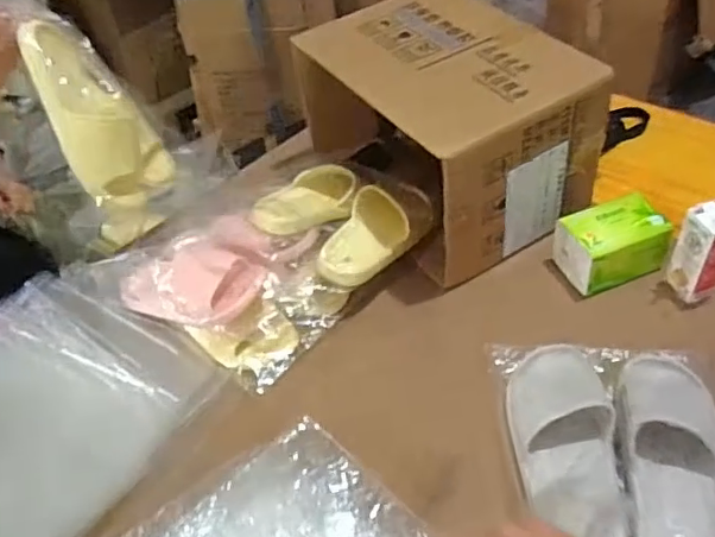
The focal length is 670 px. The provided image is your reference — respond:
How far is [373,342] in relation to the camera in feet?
2.696

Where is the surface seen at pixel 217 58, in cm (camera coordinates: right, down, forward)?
(-37.5, -56.7, 187.9)

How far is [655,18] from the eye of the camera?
6.117 feet

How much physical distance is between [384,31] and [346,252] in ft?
1.092

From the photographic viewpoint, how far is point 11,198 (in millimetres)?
1237

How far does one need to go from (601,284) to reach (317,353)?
0.384 metres

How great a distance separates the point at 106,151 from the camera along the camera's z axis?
2.824ft

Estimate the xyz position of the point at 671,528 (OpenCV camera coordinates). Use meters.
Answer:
(0.320, 0.264, 0.648)

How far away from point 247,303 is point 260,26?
1117mm

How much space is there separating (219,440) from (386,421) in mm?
203

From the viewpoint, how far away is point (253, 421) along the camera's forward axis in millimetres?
806

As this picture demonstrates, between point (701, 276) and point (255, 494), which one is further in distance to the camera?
point (701, 276)

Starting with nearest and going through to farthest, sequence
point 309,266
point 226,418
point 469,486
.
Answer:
point 469,486
point 226,418
point 309,266

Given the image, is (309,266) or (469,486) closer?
(469,486)

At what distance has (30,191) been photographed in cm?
126.8

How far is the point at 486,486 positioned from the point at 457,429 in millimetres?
70

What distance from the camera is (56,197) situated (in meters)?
1.296

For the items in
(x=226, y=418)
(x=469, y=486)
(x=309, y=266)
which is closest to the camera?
(x=469, y=486)

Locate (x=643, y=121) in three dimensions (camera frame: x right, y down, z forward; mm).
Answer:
(491, -249, 1127)

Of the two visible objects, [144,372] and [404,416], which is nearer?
[404,416]

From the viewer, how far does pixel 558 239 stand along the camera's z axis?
0.901 meters

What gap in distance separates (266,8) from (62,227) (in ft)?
2.595

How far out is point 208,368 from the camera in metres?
0.890
